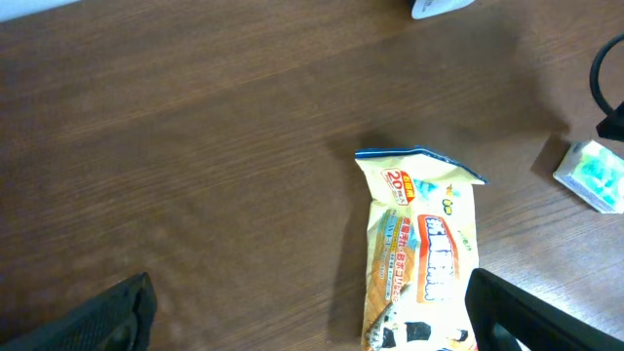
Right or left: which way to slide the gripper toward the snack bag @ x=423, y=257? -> Pretty sure it's right.
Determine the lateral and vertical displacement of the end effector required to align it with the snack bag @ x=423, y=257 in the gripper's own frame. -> Shift 10.3 centimeters to the right and 12.5 centimeters down.
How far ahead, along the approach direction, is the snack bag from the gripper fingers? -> About 16.0 centimeters, forward only.
